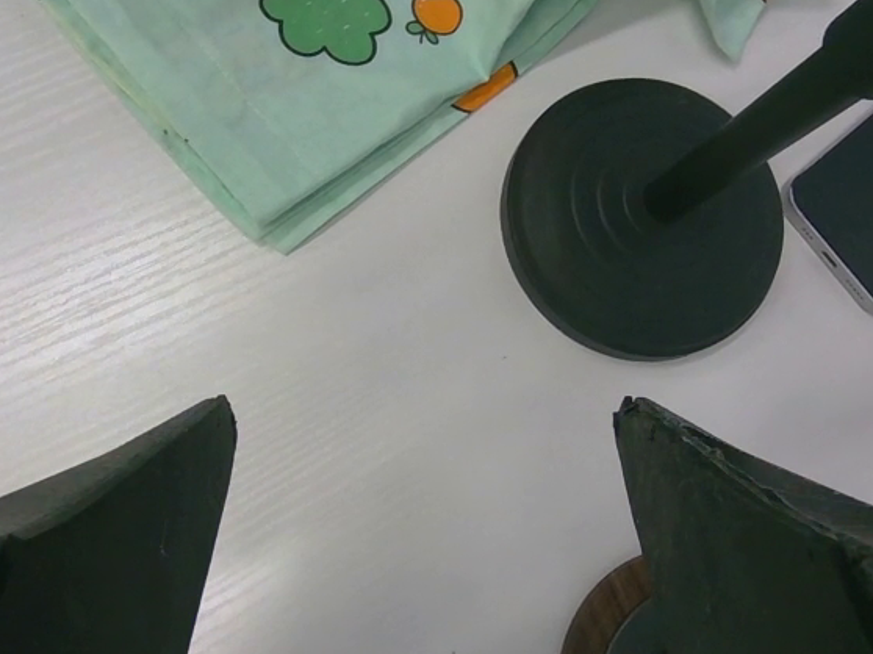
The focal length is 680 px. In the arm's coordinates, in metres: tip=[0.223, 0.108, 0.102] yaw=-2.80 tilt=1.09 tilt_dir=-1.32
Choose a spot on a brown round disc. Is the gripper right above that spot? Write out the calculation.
Brown round disc: pixel (621, 592)
Where the gripper would land: (382, 432)
Gap right in the image ~ 0.085 m
Gap up in the image ~ -0.056 m
Image right, in the arm's axes = (cos(yaw), sin(yaw)) = (cos(-2.80), sin(-2.80)) = (-0.942, -0.335)
Image up, in the arm's axes = (-sin(yaw), cos(yaw)) = (0.335, -0.942)
Move = gap right * image right + gap up * image up = 0.085 * (-0.942, -0.335) + (-0.056) * (0.335, -0.942) = (-0.099, 0.024) m
New position = tip + move = (0.223, 0.108) + (-0.099, 0.024) = (0.124, 0.132) m
Length of the move = sqrt((-0.099)**2 + 0.024**2) = 0.102 m
Lined up (within 0.02 m)? 0.102 >= 0.02, so no
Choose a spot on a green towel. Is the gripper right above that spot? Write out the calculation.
Green towel: pixel (294, 66)
Where the gripper would land: (382, 432)
Gap right in the image ~ -0.035 m
Gap up in the image ~ 0.134 m
Image right, in the arm's axes = (cos(yaw), sin(yaw)) = (cos(-2.80), sin(-2.80)) = (-0.942, -0.335)
Image up, in the arm's axes = (-sin(yaw), cos(yaw)) = (0.335, -0.942)
Move = gap right * image right + gap up * image up = -0.035 * (-0.942, -0.335) + 0.134 * (0.335, -0.942) = (0.078, -0.115) m
New position = tip + move = (0.223, 0.108) + (0.078, -0.115) = (0.301, -0.007) m
Length of the move = sqrt(0.078**2 + (-0.115)**2) = 0.139 m
Lined up (within 0.02 m)? 0.139 >= 0.02, so no
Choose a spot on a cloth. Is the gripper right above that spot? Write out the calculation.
Cloth: pixel (731, 11)
Where the gripper would land: (382, 432)
Gap right in the image ~ 0.143 m
Gap up in the image ~ 0.176 m
Image right, in the arm's axes = (cos(yaw), sin(yaw)) = (cos(-2.80), sin(-2.80)) = (-0.942, -0.335)
Image up, in the arm's axes = (-sin(yaw), cos(yaw)) = (0.335, -0.942)
Move = gap right * image right + gap up * image up = 0.143 * (-0.942, -0.335) + 0.176 * (0.335, -0.942) = (-0.076, -0.214) m
New position = tip + move = (0.223, 0.108) + (-0.076, -0.214) = (0.147, -0.106) m
Length of the move = sqrt((-0.076)**2 + (-0.214)**2) = 0.227 m
Lined up (within 0.02 m)? 0.227 >= 0.02, so no
